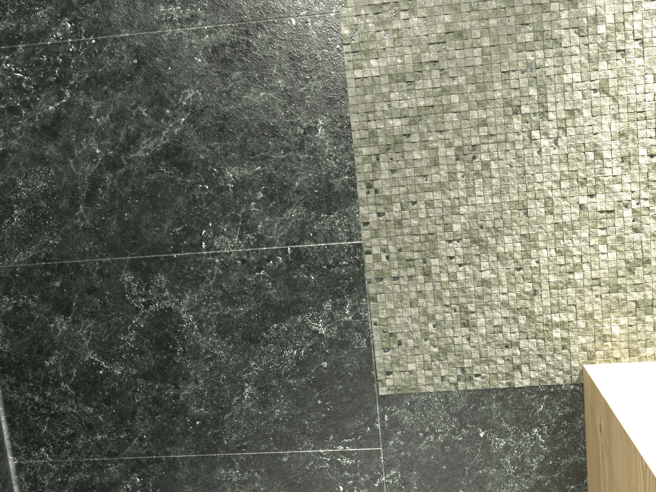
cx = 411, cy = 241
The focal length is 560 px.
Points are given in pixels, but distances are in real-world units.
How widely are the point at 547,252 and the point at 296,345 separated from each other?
2.23 feet

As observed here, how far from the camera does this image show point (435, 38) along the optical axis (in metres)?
1.32

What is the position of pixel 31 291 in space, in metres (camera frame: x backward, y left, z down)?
(-1.48, 1.01, 0.13)

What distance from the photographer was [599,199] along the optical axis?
4.40 feet

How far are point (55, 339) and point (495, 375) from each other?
1.17 metres

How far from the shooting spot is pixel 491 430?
144 centimetres

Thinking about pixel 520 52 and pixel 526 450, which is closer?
pixel 520 52

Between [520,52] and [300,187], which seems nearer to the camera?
[520,52]

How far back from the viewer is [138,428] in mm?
1514

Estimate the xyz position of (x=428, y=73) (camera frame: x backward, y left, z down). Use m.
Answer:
(-1.33, -0.04, -0.40)

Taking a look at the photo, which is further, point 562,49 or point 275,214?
point 275,214

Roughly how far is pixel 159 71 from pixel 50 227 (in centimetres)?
50

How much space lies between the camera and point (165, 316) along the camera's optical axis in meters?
1.46

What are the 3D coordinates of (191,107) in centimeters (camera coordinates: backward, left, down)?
(-138, 54, -33)

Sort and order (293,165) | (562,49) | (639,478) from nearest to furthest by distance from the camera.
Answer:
1. (639,478)
2. (562,49)
3. (293,165)

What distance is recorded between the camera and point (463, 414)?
4.73 ft

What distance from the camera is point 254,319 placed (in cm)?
145

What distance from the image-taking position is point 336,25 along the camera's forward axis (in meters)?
1.33

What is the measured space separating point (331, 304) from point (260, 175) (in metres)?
0.37

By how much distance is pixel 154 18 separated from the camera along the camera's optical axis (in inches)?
53.6

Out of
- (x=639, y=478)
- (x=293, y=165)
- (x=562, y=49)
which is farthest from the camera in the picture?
(x=293, y=165)

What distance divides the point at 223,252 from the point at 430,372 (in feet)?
2.00

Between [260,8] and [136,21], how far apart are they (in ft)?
1.02
